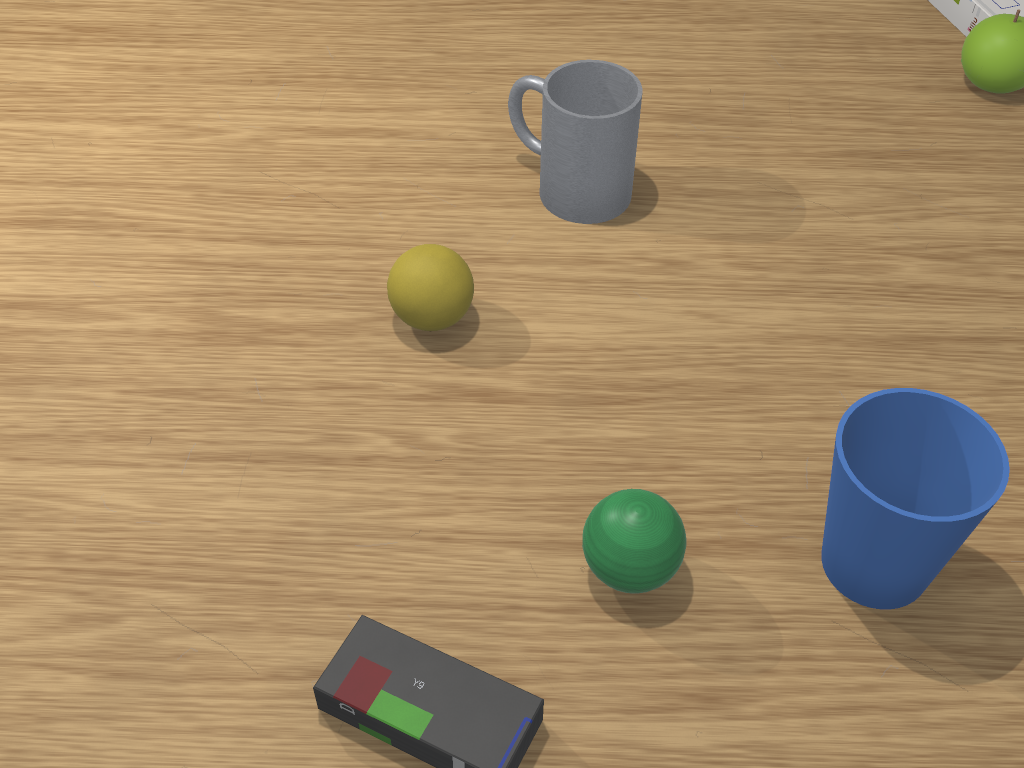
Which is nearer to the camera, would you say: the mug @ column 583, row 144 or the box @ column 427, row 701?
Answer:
the box
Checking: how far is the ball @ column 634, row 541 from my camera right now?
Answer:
about 63.9 centimeters
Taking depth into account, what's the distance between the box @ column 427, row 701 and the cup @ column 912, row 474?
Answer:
about 29.4 centimeters
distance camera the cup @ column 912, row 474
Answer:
about 67.6 centimeters
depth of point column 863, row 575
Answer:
about 64.9 centimeters
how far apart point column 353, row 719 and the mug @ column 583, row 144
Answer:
about 41.5 centimeters
